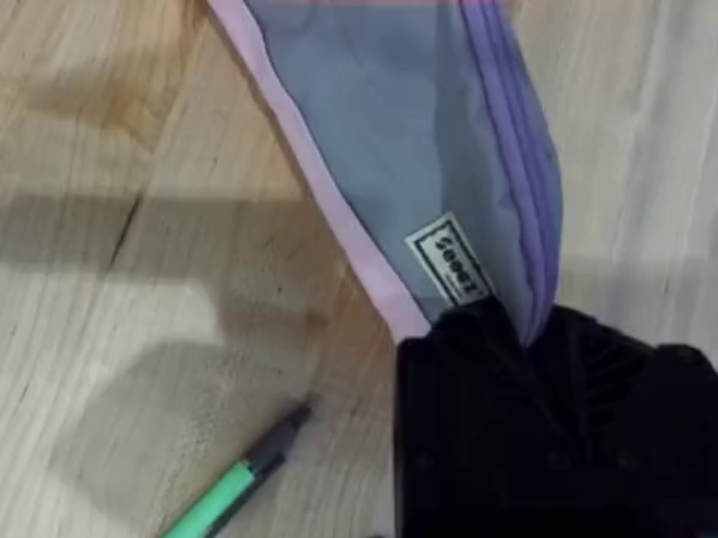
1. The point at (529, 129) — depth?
Approx. 6.5 in
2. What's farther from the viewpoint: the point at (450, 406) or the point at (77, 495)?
The point at (77, 495)
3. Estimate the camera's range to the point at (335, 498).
Approx. 9.4 in
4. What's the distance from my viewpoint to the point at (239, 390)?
Approx. 9.1 in
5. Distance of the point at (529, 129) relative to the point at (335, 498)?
Approx. 6.8 in
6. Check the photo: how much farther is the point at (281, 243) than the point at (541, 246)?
Approx. 2.9 in
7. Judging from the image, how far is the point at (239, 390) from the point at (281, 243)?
Approx. 2.5 in
